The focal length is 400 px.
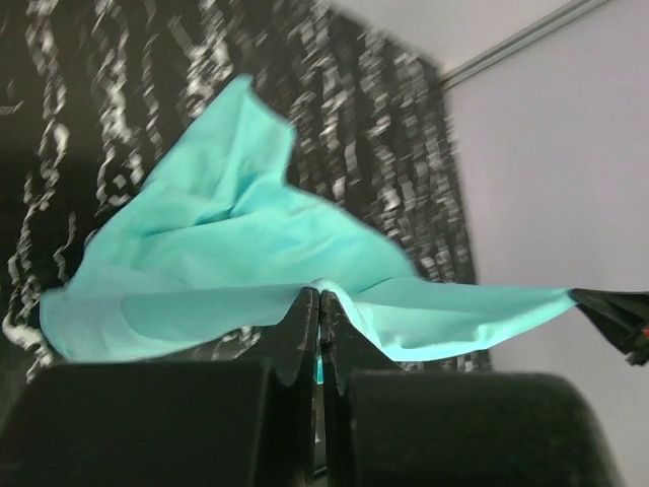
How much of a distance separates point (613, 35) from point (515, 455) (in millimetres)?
959

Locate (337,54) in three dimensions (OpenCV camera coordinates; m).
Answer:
(0.019, -0.337, 0.687)

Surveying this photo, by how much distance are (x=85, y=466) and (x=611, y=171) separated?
35.51 inches

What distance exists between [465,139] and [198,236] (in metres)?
0.741

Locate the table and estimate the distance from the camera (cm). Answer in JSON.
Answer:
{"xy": [61, 102], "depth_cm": 39.2}

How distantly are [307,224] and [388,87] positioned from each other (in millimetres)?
389

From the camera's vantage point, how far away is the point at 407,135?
2.565 ft

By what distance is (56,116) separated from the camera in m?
0.387

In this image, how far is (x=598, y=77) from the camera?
0.743m

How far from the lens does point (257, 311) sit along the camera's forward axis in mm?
246

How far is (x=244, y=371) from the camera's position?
34 millimetres

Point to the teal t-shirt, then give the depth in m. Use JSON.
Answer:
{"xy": [233, 244], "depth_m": 0.461}

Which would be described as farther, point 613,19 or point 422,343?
point 613,19

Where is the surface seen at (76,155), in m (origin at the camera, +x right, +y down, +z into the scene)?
(-0.250, -0.092, 0.392)

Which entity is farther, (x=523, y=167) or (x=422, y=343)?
(x=523, y=167)

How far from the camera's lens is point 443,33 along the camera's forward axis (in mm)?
820

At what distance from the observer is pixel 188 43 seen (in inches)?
19.62

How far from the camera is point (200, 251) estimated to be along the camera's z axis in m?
0.429

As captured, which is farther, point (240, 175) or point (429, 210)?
point (429, 210)
